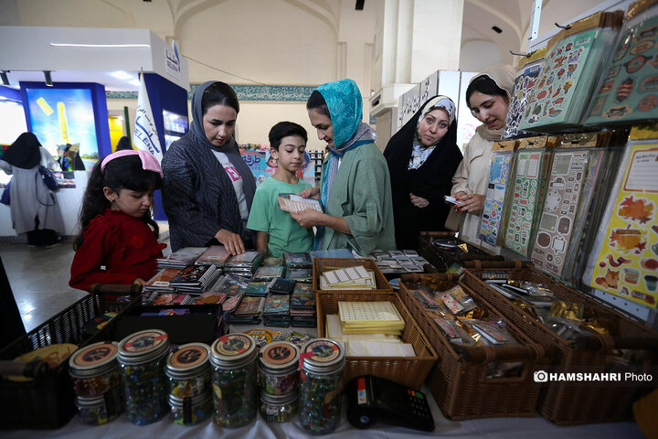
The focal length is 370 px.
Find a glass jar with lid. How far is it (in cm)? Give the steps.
Location: (321, 385)
Edges: (318, 433), (323, 338)
Size in the image = sqrt((323 - 318)^2 + (433 - 338)^2) = 95 px
True size: about 14.5 cm
Depth = focal length * true size / size in the image = 370 * 14.5 / 95 = 56.5 cm
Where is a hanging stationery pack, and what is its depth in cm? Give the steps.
Location: (566, 199)
Edges: (546, 271), (586, 133)
Size in the image = sqrt((586 - 546)^2 + (271 - 133)^2) = 144 px
True size: about 30.8 cm
Depth = focal length * true size / size in the image = 370 * 30.8 / 144 = 79.1 cm
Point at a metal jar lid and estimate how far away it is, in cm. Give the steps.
Location: (143, 347)
Edges: (119, 355), (168, 338)
Size in the image = sqrt((168 - 119)^2 + (355 - 338)^2) = 52 px
True size: about 8.1 cm
Depth = focal length * true size / size in the image = 370 * 8.1 / 52 = 57.6 cm
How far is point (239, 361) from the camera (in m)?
0.557
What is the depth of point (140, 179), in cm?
107.2
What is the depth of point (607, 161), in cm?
72.6
